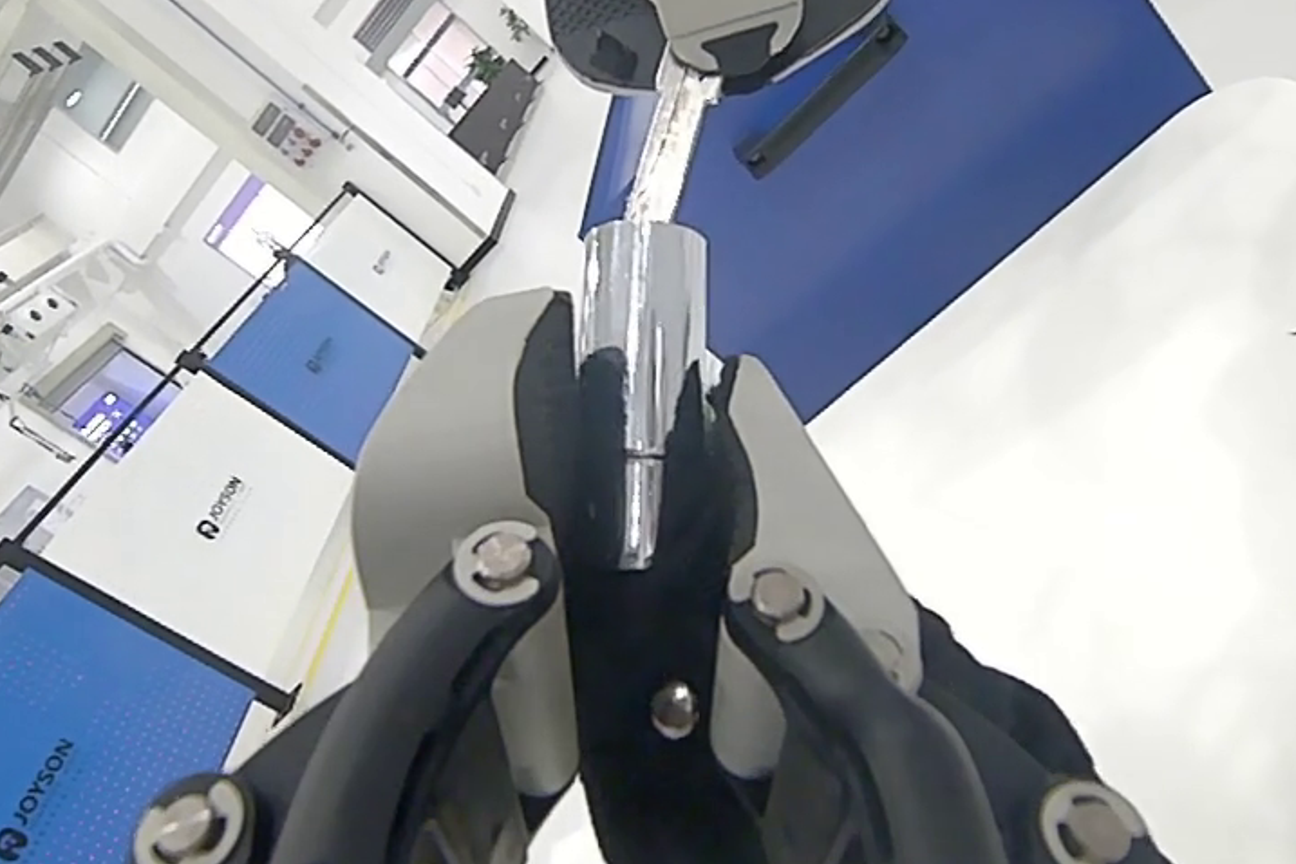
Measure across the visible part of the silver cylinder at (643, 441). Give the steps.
Real size ≈ 4.9 cm
Edge pixels: (640, 221), (645, 566)
Size in pixels = sqrt((645 - 640)^2 + (566 - 221)^2) = 345 px
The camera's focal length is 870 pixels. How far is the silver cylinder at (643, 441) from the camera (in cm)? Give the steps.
Depth = focal length * real size / size in pixels = 870 * 4.9 / 345 = 12.4 cm
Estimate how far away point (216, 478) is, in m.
4.019
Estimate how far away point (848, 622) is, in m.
0.089
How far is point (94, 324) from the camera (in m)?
5.728
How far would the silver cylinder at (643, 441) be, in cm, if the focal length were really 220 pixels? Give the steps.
Depth = focal length * real size / size in pixels = 220 * 4.9 / 345 = 3.1 cm
